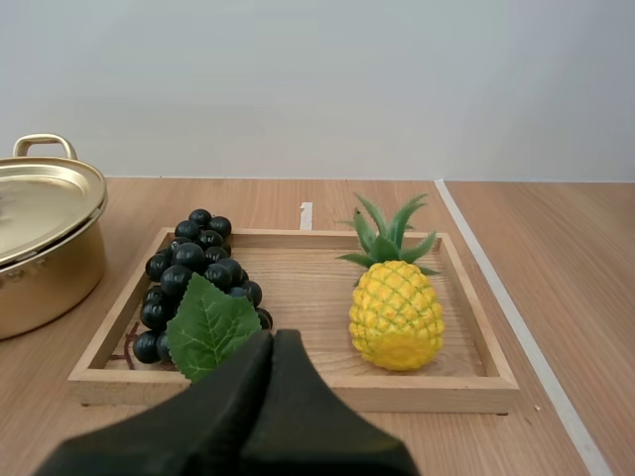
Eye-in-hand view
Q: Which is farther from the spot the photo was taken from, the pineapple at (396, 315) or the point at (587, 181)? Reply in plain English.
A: As for the pineapple at (396, 315) and the point at (587, 181), the farther away is the point at (587, 181).
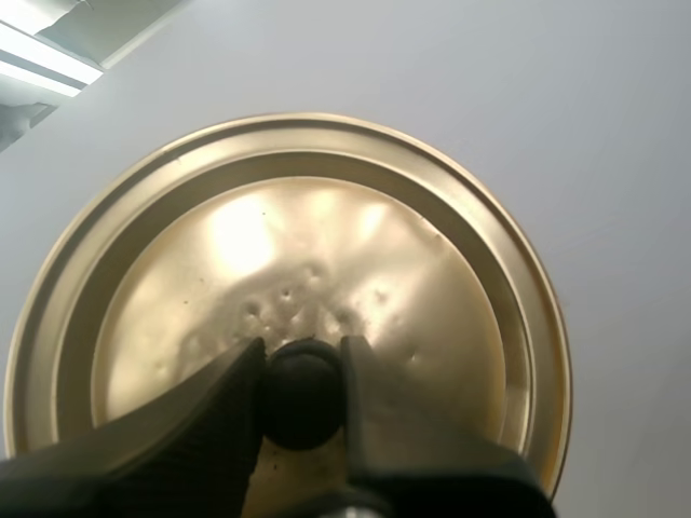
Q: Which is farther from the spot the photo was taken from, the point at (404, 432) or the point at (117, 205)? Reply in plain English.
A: As for the point at (404, 432) and the point at (117, 205), the farther away is the point at (117, 205).
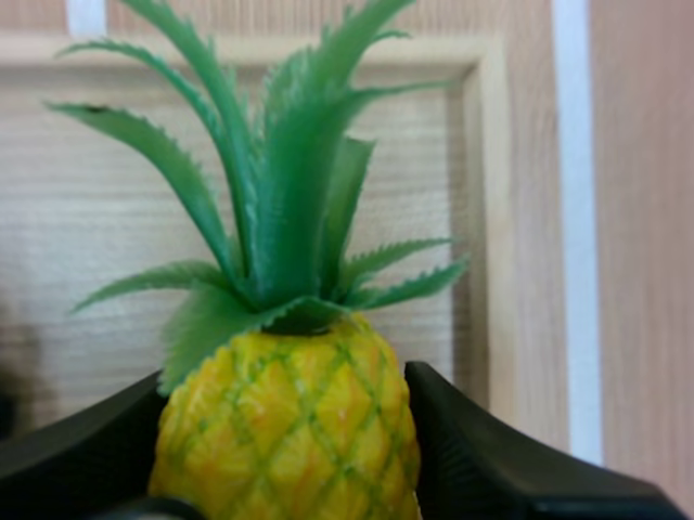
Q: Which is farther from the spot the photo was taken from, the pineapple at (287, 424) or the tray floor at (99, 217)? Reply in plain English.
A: As for the pineapple at (287, 424) and the tray floor at (99, 217), the farther away is the tray floor.
